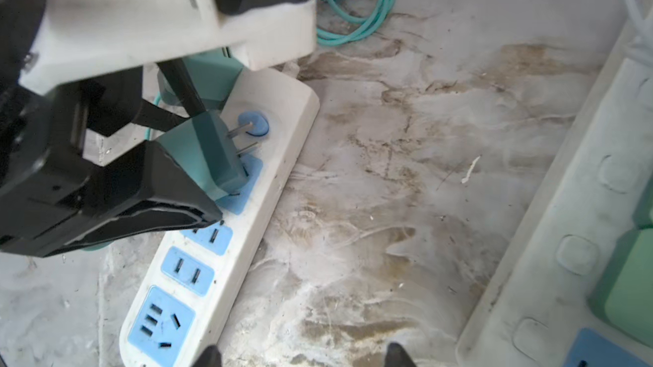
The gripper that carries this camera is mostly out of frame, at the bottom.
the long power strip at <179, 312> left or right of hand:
Left.
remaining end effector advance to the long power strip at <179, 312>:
7.6 centimeters.
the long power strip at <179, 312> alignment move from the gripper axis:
7.3 centimeters left and 6.6 centimeters down.
